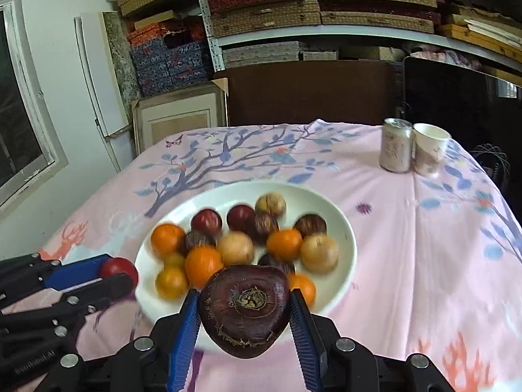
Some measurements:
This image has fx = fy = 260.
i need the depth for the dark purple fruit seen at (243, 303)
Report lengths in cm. About 10.6 cm.
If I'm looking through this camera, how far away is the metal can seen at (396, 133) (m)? Close to 0.372 m.
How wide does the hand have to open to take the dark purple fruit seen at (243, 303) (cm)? It measures about 3.9 cm.
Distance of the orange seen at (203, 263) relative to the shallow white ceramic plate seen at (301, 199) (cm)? About 16.4 cm apart.
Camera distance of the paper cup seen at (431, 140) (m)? 0.335 m or so.
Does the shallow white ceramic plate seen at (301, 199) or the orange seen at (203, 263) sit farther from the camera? My answer is the shallow white ceramic plate.
